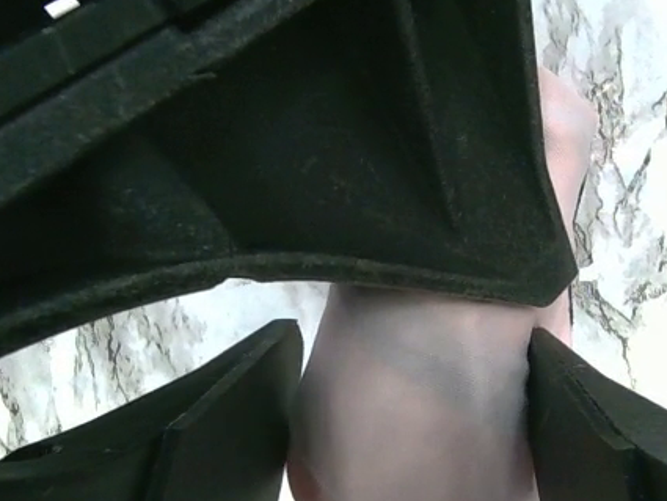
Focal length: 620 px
Query: How far laterally do the gripper fingers have to travel to be aligned with the garment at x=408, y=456? (in mm)
Result: right: 3 millimetres
